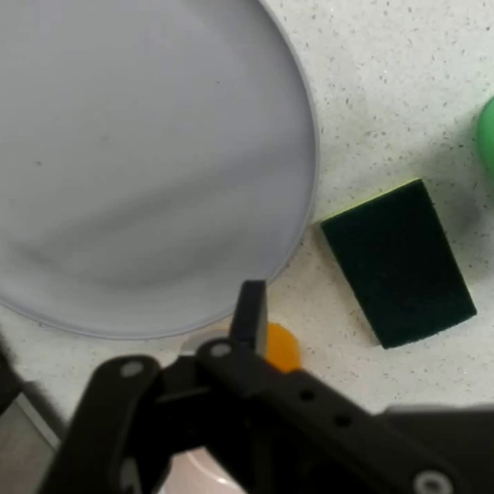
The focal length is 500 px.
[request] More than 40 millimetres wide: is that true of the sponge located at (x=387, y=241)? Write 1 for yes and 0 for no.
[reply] 1
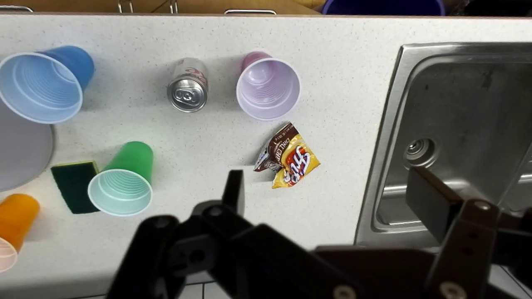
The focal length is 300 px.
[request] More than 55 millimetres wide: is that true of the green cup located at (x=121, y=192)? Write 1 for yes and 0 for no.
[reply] 1
